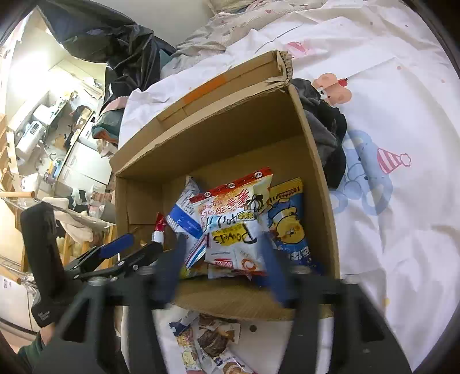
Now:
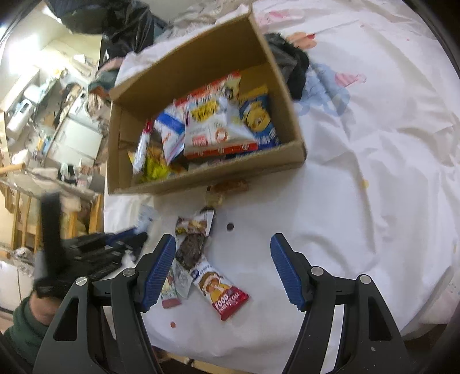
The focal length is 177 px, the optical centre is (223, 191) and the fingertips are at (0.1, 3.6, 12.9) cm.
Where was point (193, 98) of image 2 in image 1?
[212, 200]
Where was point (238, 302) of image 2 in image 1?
out of view
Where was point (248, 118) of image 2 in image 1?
[279, 227]
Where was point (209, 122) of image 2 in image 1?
[234, 248]
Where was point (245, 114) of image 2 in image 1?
[276, 222]
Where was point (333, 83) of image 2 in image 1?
[376, 166]
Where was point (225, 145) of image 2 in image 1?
[253, 272]
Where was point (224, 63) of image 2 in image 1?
[251, 139]
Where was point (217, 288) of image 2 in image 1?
out of view
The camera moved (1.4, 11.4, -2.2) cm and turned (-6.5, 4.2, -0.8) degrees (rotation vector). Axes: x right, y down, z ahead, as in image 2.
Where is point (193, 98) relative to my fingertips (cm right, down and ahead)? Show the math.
Match in image 1: (212, 200)
Lens distortion: too large to triangulate
Depth by eye ≈ 19.6 cm
Right of the camera ≈ -3.7 cm
Down from the camera ≈ -11.5 cm
Offset = (right, down, depth) − fingertips = (-3.7, -11.5, 19.6) − (0.1, 3.6, 12.9) = (-3.8, -15.1, 6.7) cm
Between the fingers? no
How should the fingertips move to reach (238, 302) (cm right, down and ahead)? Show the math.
Match in image 1: out of view, so can't triangulate
Depth by eye ≈ 17.0 cm
Right of the camera ≈ 1.7 cm
Down from the camera ≈ 12.4 cm
Offset = (right, down, depth) − fingertips = (1.7, 12.4, 17.0) − (0.1, 3.6, 12.9) = (1.6, 8.8, 4.1) cm
Between the fingers? no
